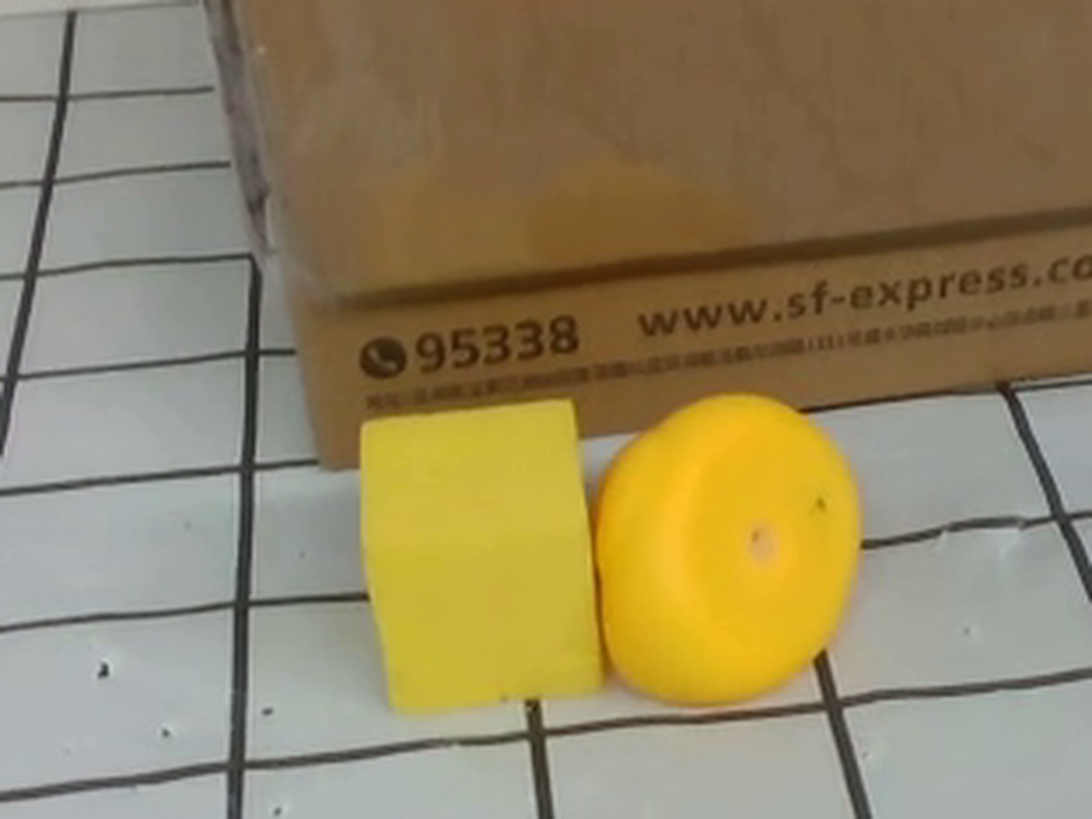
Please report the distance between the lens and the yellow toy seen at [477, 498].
Close to 0.331 m.
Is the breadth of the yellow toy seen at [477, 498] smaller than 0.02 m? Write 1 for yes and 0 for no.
0
